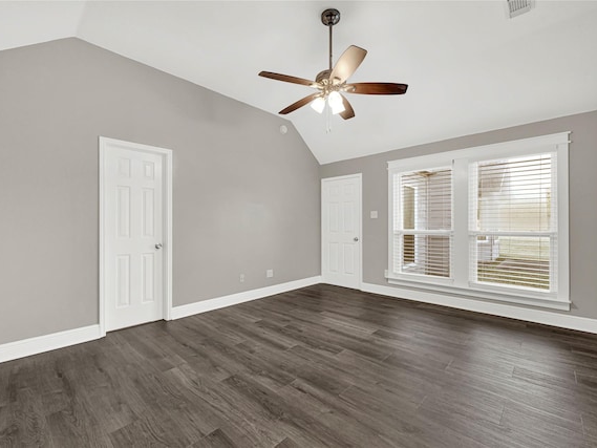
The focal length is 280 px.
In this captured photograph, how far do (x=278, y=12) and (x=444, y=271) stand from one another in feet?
13.1

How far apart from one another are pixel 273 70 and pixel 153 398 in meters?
3.57

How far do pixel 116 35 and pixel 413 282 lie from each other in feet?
16.5

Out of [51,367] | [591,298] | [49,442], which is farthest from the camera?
[591,298]

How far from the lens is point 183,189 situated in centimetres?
381

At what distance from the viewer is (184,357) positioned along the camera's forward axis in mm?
2663

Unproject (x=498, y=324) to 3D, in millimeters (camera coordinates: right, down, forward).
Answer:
(2456, 1232, 3374)

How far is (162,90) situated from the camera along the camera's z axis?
142 inches

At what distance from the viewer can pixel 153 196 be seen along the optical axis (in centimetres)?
365

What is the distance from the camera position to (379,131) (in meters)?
4.54

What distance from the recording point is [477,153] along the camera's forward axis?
3.88 metres

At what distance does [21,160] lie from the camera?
2.70m

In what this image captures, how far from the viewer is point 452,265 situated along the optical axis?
13.6 ft

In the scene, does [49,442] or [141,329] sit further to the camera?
[141,329]

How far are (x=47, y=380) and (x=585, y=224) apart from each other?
551 cm

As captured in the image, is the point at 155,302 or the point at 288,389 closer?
the point at 288,389

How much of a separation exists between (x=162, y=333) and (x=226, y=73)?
327cm

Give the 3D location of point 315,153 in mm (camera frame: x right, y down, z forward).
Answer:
(350, -1433, 5716)

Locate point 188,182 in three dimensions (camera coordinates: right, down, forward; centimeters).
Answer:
(-149, -57, 386)

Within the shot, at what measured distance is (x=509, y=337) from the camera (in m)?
3.00

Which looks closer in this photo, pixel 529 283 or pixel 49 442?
pixel 49 442

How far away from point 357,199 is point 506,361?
339 cm

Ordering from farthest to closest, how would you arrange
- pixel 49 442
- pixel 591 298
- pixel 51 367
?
pixel 591 298, pixel 51 367, pixel 49 442
